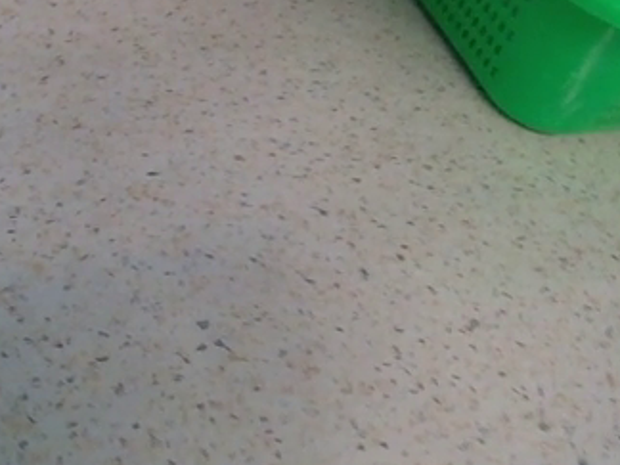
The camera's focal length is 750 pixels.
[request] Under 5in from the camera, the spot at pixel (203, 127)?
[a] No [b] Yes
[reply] a
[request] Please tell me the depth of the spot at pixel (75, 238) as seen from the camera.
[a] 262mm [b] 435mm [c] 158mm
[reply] a
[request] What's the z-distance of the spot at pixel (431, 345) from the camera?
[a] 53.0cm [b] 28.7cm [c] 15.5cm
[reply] b
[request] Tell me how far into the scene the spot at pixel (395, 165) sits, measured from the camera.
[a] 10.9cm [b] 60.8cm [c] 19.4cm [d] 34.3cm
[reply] d
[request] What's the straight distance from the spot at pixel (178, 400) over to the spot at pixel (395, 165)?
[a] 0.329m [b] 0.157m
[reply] b
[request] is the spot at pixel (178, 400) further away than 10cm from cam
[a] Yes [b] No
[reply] a
